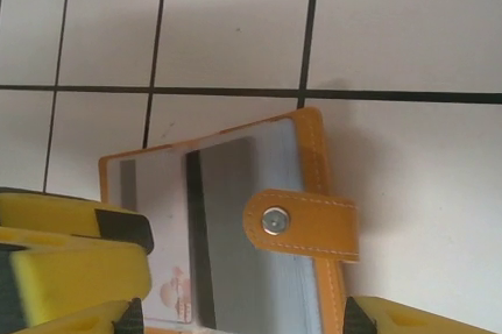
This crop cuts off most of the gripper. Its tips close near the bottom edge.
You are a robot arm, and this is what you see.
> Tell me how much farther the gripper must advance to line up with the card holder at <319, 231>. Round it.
about 7 centimetres
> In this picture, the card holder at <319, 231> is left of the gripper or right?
right
